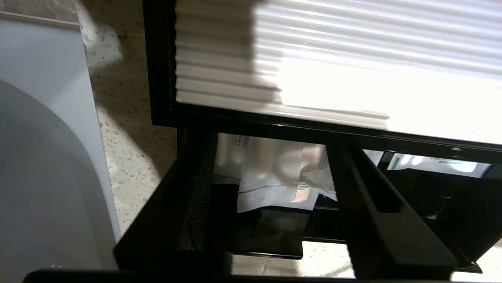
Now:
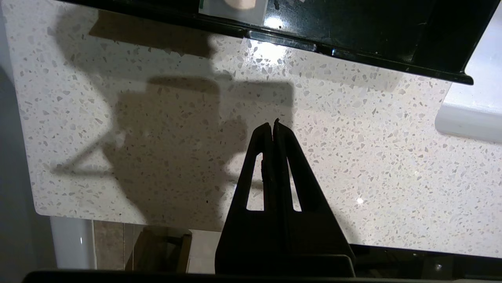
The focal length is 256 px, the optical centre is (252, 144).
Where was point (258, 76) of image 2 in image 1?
hidden
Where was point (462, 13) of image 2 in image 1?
[477, 213]
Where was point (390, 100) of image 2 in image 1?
hidden
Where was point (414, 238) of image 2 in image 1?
out of view
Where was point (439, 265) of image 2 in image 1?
out of view
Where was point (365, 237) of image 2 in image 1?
out of view
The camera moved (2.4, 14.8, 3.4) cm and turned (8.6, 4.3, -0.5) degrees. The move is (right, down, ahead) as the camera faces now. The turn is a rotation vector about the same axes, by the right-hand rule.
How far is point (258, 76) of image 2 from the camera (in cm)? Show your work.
Match in image 1: hidden, so can't triangulate
Estimated depth ≈ 18.4 cm
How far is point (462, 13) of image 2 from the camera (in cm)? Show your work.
Match in image 1: (477, 213)
Lens distortion: small
With the camera's turn undone = (477, 213) rotated by (-8.6, -4.3, 0.5) degrees = (455, 252)
Parallax in y = 252 − 13 = 239 px
Pixels from centre = 252 − 144 = 108 px
Depth = (focal length × move down − pixels from centre × move ahead) ÷ parallax = (256 × 14.8 − 108 × 3.4) ÷ 239 = (3788.8 − 367.2) ÷ 239 = 3421.6 ÷ 239 = 14.3 cm
